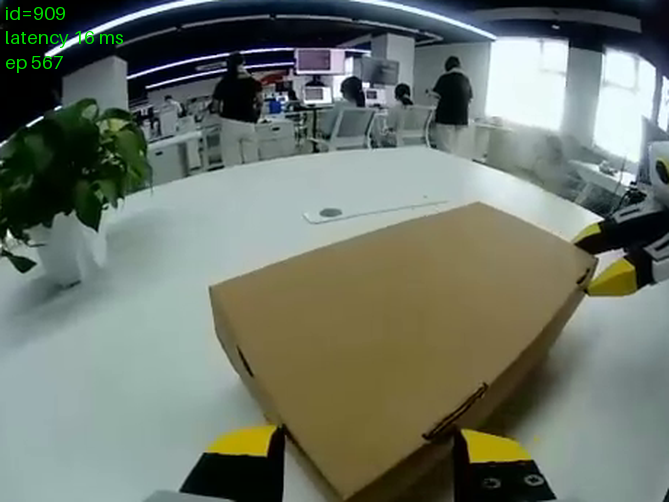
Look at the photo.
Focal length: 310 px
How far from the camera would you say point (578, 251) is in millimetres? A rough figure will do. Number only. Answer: 222
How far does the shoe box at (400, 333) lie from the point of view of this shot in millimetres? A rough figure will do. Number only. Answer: 137
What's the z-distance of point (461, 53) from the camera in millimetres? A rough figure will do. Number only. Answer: 4463
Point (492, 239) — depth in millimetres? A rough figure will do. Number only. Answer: 223
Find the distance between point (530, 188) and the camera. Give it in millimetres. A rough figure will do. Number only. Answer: 749
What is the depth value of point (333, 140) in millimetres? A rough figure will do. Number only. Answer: 2540
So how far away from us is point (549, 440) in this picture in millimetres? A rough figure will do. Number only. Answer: 153
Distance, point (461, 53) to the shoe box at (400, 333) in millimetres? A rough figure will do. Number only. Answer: 6146
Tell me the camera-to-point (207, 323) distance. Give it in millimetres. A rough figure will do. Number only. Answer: 297
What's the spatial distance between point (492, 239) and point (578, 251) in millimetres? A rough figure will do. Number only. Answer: 101
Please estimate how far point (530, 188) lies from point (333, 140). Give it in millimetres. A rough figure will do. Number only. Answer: 2031
